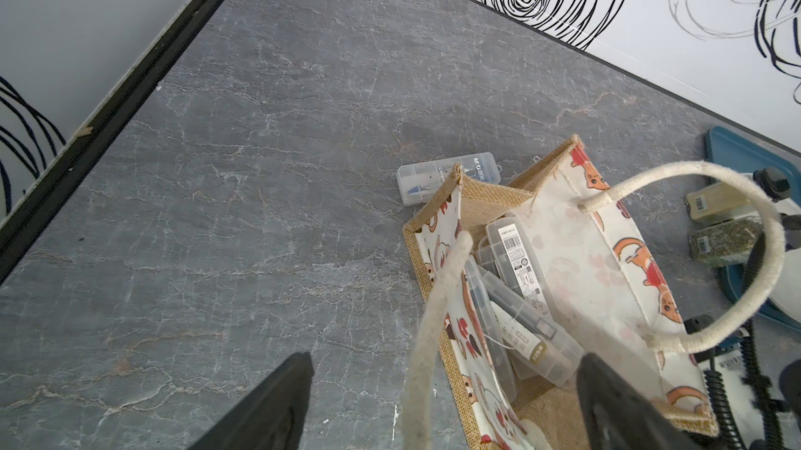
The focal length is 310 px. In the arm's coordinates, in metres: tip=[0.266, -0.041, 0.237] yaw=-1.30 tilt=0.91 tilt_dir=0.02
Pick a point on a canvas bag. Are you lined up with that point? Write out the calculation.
Canvas bag: pixel (613, 301)
Spot straight below the gripper: (372, 341)
Offset right in the picture ≈ 0.197 m
Offset up in the picture ≈ 0.030 m
Picture right, in the arm's axes = (cos(yaw), sin(yaw)) = (cos(-1.30), sin(-1.30)) = (0.267, -0.964)
Picture up, in the arm's axes = (-sin(yaw), cos(yaw)) = (0.964, 0.267)
Move = offset right · picture right + offset up · picture up = 0.197 · (0.267, -0.964) + 0.030 · (0.964, 0.267) = (0.082, -0.182) m
Target = tip + move = (0.266, -0.041) + (0.082, -0.182) = (0.348, -0.223) m
Distance to move = √(0.082² + (-0.182)²) = 0.200 m
Lined up (within 0.02 m)? 0.200 ≥ 0.02, so no
